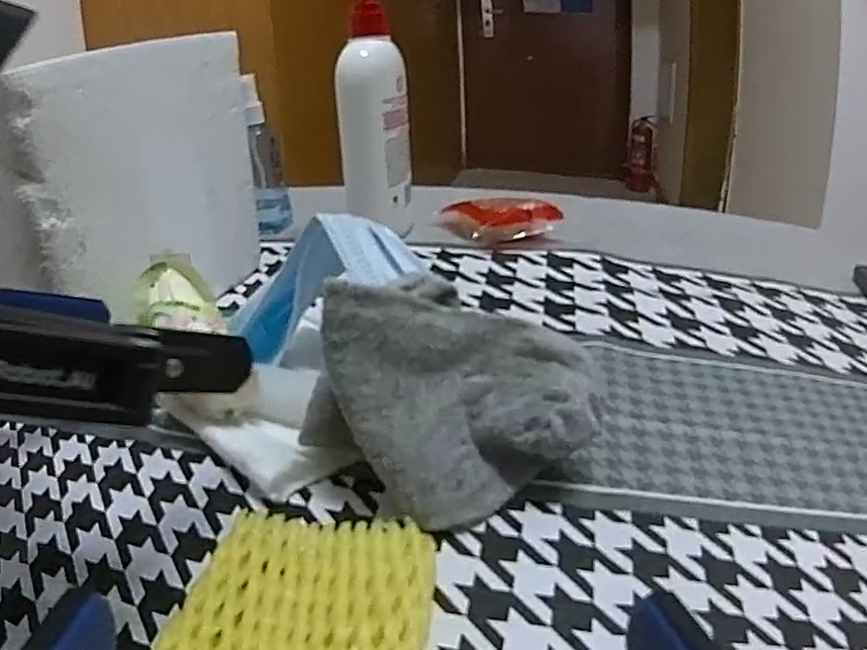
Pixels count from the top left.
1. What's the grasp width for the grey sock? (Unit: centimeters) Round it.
8 cm.
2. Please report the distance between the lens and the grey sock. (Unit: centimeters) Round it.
20 cm.
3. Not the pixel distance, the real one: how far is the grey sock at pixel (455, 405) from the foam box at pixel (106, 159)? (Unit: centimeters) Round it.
20 cm.
